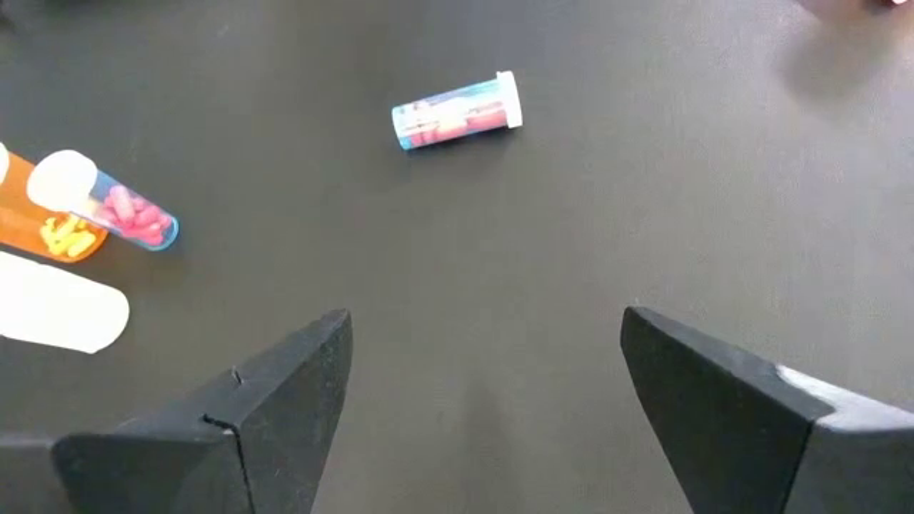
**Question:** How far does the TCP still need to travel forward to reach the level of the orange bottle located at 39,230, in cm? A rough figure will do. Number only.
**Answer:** 13

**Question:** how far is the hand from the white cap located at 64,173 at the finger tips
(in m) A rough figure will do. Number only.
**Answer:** 0.21

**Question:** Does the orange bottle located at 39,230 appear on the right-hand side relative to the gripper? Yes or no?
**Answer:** No

